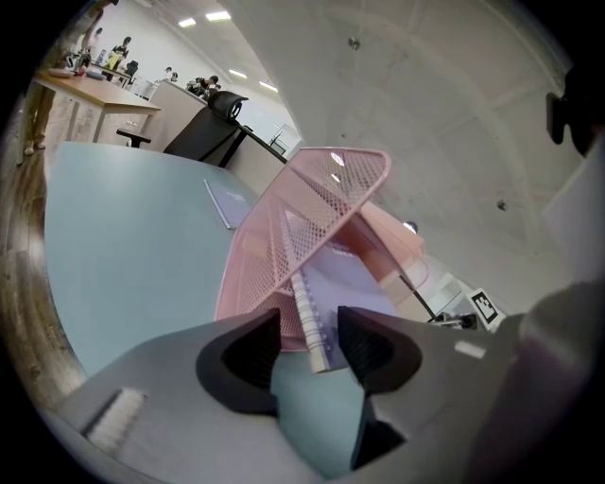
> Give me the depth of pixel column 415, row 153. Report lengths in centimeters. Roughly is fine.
Roughly 249 centimeters.
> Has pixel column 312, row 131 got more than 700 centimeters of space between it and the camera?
No.
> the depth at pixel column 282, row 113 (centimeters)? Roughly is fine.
Approximately 403 centimeters.
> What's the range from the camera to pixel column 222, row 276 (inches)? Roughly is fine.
The depth is 10 inches.
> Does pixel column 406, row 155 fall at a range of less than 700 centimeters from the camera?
Yes.
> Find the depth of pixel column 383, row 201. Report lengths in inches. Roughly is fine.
Pixel column 383, row 201 sits about 209 inches away.
